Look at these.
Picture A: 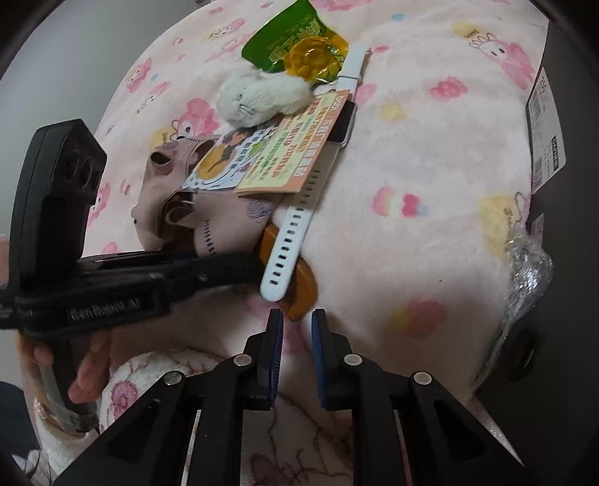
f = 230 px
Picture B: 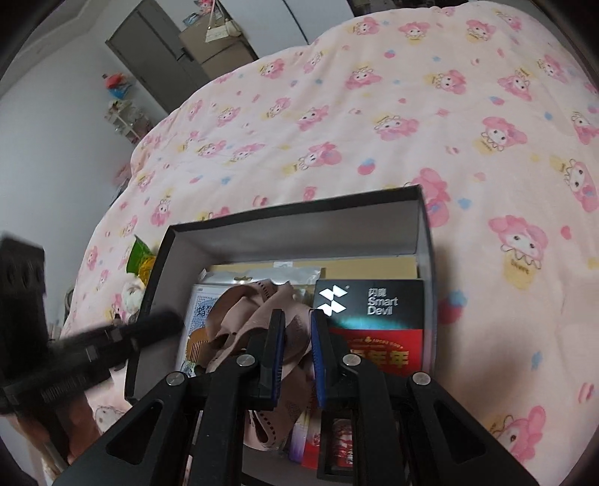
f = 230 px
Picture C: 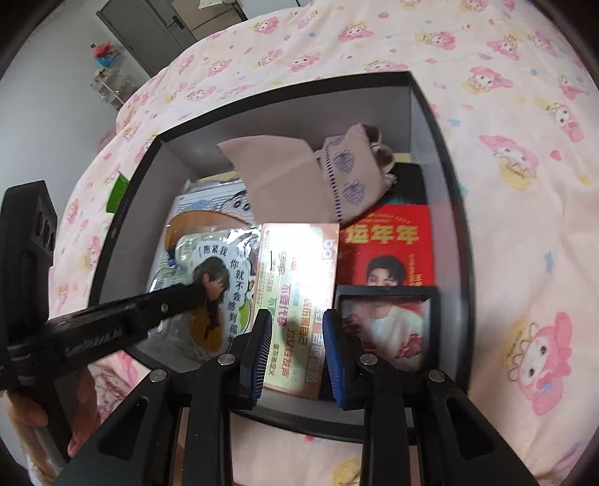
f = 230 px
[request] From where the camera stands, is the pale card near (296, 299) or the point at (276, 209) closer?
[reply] the pale card near (296, 299)
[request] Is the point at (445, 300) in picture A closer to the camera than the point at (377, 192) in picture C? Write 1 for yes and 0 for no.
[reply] 1
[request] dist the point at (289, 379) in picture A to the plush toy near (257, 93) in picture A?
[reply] about 8.1 inches
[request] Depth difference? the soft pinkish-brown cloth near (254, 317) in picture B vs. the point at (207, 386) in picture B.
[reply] about 3.9 inches
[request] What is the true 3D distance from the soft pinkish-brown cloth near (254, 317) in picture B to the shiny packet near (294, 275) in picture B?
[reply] about 3.8 inches
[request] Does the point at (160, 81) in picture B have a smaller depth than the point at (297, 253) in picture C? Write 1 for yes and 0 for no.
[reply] 0
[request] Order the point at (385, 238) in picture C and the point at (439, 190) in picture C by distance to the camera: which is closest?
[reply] the point at (439, 190) in picture C
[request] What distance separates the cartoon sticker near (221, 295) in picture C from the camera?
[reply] about 6.2 inches
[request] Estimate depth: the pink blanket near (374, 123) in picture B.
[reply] about 14.0 inches
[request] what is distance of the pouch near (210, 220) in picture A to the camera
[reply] about 5.9 inches
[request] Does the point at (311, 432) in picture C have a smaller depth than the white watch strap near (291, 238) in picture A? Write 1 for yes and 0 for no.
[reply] 1
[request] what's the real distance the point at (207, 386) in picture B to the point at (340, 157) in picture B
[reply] about 14.2 inches
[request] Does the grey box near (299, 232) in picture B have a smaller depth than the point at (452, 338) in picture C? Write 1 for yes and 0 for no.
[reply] 0
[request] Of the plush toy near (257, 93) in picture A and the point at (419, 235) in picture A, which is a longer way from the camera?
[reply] the plush toy near (257, 93) in picture A
